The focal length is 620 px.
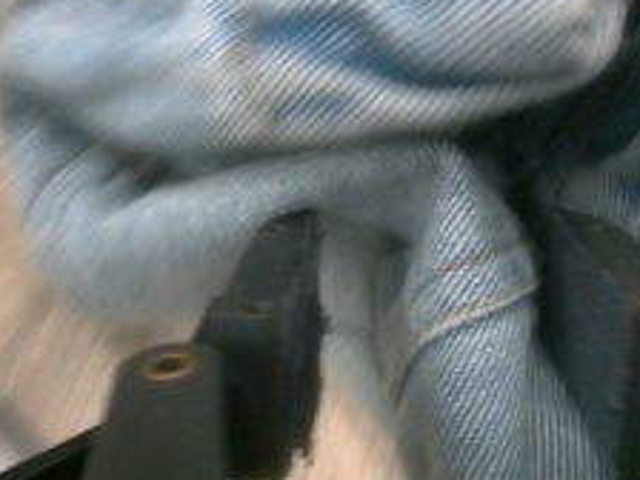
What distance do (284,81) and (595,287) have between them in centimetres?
5.3

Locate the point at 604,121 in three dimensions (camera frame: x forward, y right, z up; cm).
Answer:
(10.9, 5.2, 2.2)

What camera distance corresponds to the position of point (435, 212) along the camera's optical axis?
9.2 centimetres

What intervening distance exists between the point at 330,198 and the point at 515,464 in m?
0.047

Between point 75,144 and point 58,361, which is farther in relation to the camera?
point 58,361

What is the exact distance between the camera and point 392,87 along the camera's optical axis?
88 millimetres

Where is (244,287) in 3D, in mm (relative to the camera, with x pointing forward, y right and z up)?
(81, -9, -6)

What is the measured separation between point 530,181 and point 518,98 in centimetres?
3.3

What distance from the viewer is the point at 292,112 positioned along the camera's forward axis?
92mm

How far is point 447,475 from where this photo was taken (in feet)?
0.266

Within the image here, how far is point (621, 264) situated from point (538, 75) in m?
0.028

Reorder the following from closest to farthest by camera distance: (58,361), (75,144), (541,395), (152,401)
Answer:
(152,401) < (541,395) < (75,144) < (58,361)

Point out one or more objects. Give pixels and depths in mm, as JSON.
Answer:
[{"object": "faded blue denim garment", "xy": [455, 90], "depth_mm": 87}]

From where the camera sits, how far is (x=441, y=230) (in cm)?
9.1

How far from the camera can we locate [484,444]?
81mm

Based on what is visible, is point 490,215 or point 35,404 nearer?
point 490,215

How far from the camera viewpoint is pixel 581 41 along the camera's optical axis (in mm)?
80

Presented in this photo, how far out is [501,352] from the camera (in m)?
0.084
